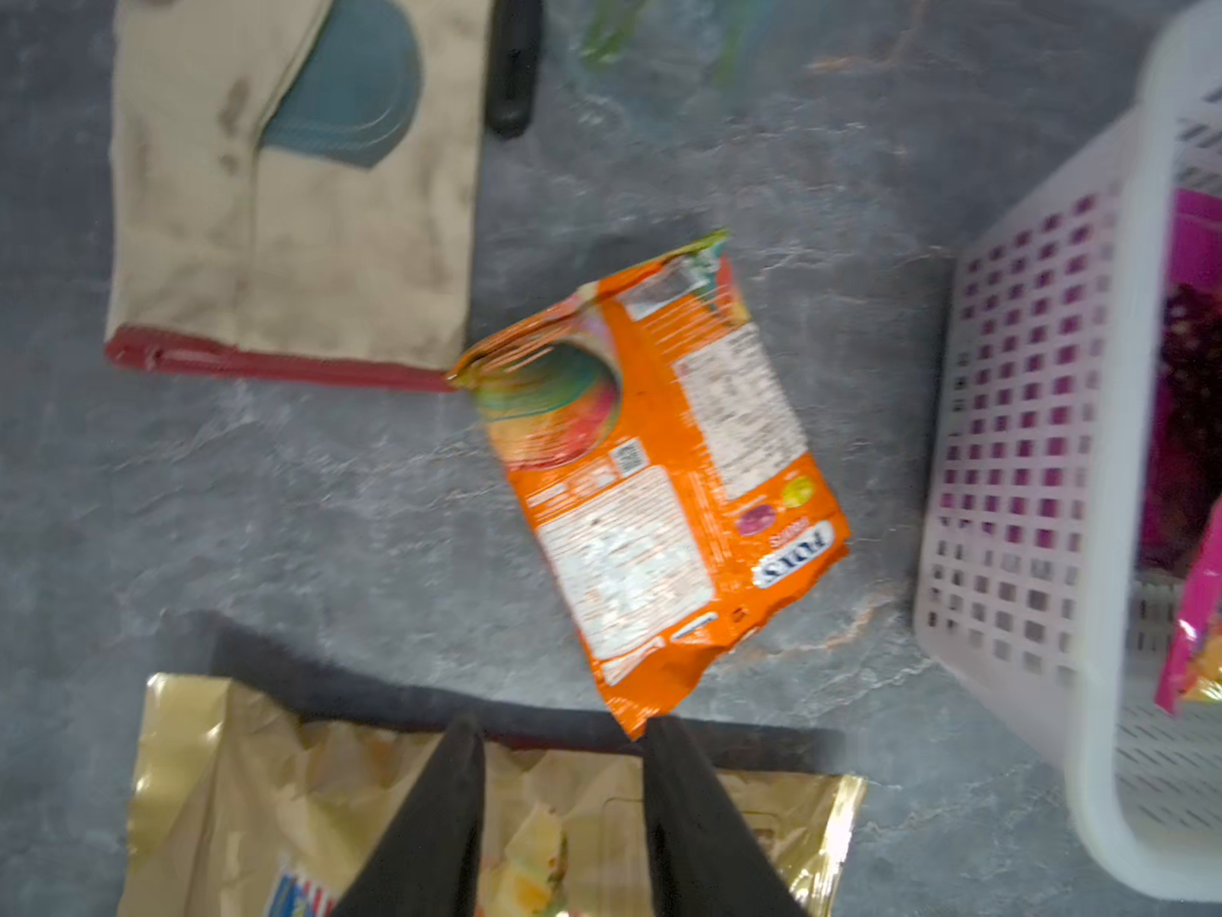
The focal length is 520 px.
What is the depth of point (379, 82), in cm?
21.0
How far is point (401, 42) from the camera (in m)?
0.212
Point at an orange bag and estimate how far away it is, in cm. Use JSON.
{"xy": [685, 517], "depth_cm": 21.4}
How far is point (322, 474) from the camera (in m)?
0.215
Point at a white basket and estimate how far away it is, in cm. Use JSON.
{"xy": [1026, 581], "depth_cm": 18.8}
